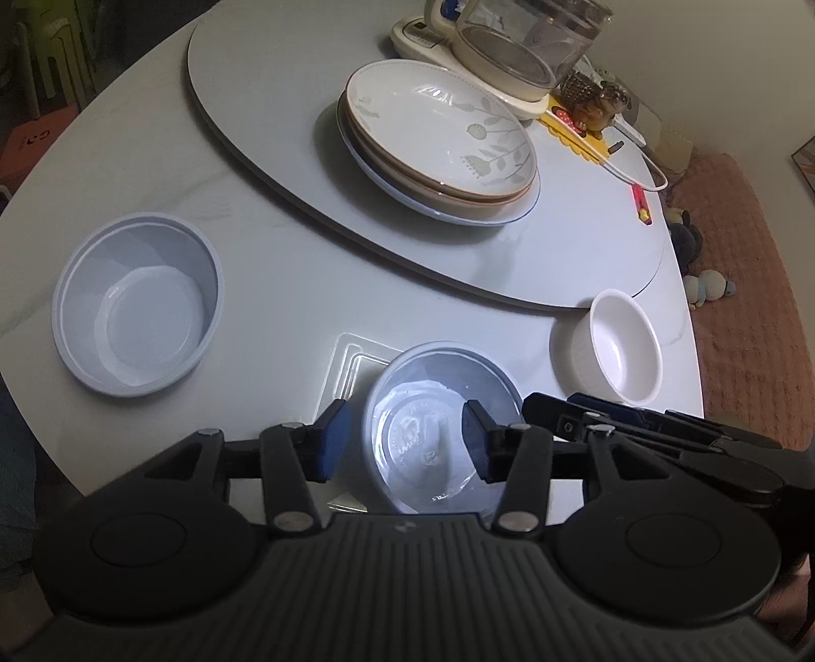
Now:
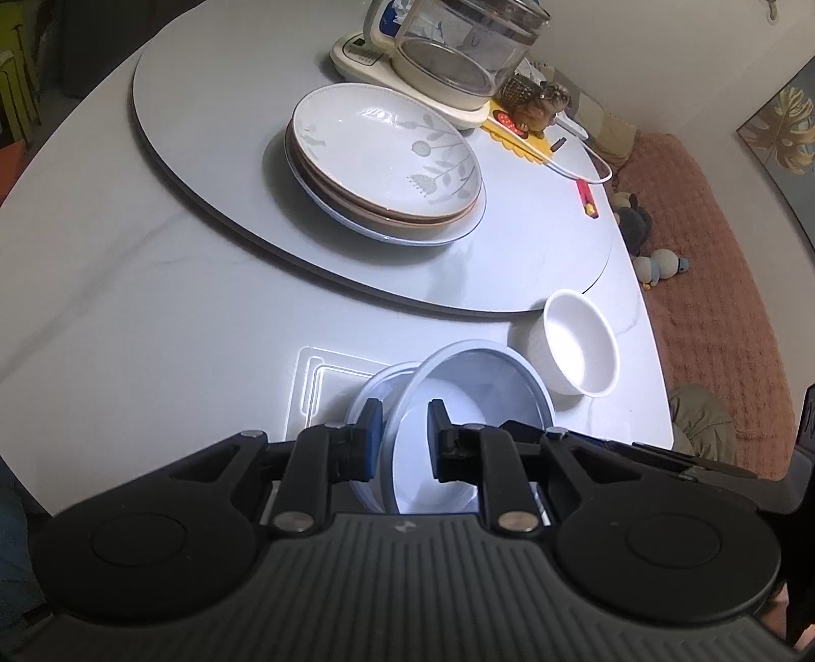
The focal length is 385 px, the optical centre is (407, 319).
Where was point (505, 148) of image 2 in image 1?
[562, 144]
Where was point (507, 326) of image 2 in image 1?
[551, 322]
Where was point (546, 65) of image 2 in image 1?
[607, 73]
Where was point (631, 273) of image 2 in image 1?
[680, 285]
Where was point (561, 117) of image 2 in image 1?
[619, 121]
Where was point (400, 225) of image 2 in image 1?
[451, 201]
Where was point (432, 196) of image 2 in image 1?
[485, 178]
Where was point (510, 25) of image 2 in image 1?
[572, 17]
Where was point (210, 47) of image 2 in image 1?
[269, 19]
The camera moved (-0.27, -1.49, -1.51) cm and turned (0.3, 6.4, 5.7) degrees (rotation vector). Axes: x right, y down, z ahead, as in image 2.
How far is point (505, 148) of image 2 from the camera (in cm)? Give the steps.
In image 1: (562, 144)
Lens distortion: too large to triangulate
Depth ≈ 52.1 cm
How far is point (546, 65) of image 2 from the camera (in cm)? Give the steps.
In image 1: (607, 73)
Lens distortion: too large to triangulate
Depth ≈ 144.3 cm
